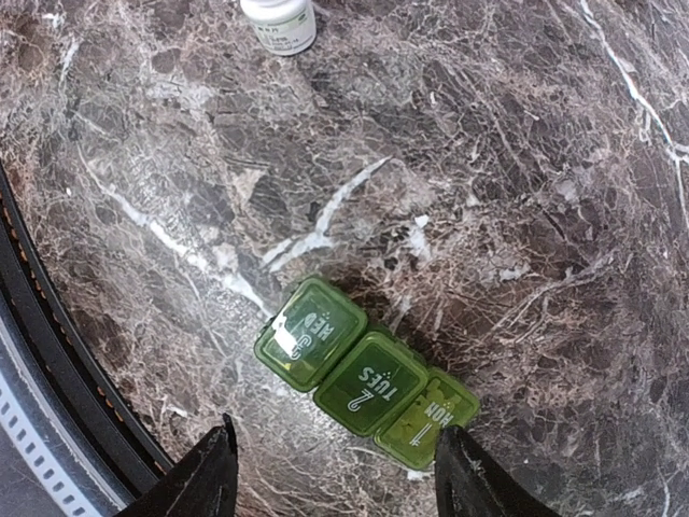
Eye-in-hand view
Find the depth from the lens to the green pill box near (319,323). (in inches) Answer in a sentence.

The green pill box near (319,323) appears at a camera distance of 5.2 in.

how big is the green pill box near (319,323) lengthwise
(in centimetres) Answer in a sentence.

In real life, the green pill box near (319,323) is about 4.0 cm long.

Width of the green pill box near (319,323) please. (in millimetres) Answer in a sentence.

Edge to edge, the green pill box near (319,323) spans 28 mm.

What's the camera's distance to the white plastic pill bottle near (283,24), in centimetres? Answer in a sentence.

The estimated depth of the white plastic pill bottle near (283,24) from the camera is 13.0 cm.

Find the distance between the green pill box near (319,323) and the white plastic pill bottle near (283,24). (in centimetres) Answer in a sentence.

The estimated distance from the white plastic pill bottle near (283,24) to the green pill box near (319,323) is 12.1 cm.

